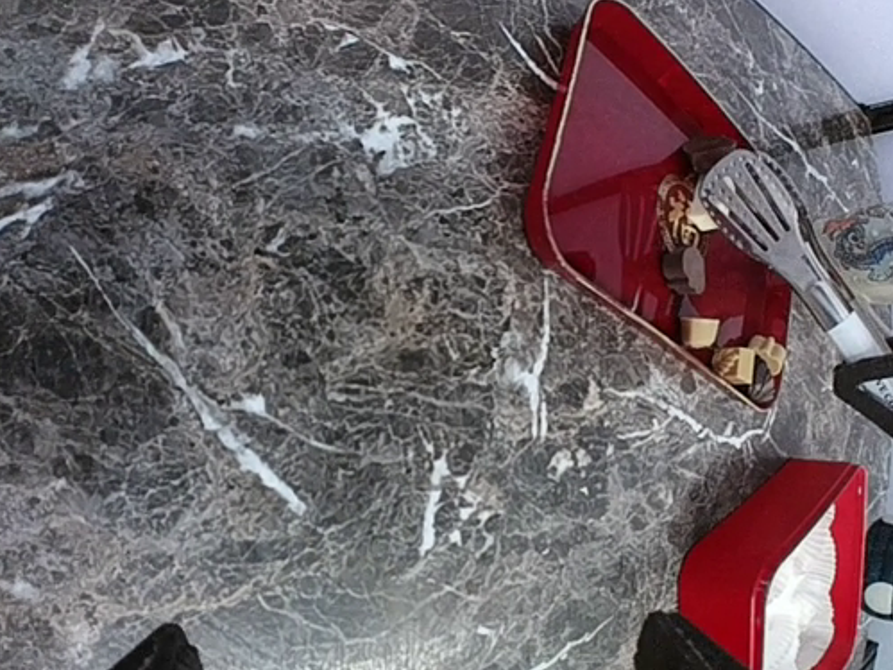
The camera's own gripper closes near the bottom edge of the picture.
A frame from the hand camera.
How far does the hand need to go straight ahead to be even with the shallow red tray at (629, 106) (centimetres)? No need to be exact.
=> About 27 cm.
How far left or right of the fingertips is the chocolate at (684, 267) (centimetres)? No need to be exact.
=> 14 cm to the right.
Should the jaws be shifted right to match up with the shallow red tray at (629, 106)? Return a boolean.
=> True
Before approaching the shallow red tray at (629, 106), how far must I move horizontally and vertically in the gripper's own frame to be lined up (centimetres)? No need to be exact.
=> 12 cm to the right; 7 cm up.
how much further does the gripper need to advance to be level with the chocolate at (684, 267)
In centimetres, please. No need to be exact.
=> About 22 cm.
